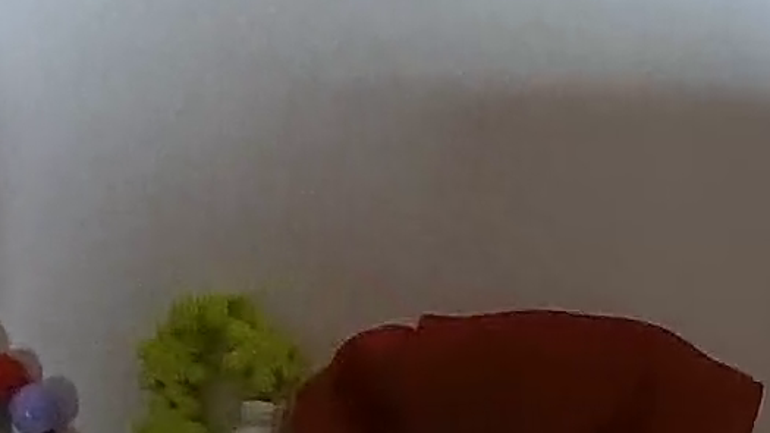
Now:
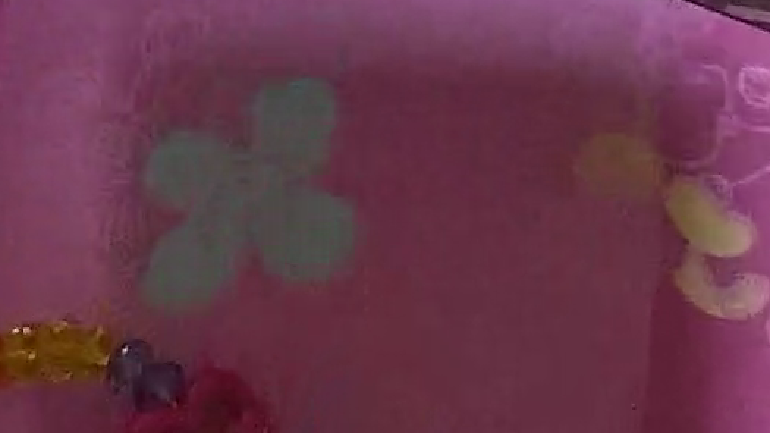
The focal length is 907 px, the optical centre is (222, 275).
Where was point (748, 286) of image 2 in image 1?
out of view
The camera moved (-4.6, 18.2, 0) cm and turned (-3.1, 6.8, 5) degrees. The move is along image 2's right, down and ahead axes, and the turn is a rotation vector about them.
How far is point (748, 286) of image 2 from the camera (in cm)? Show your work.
Same point in image 1: out of view, so can't triangulate
Depth by eye ≈ 12.4 cm
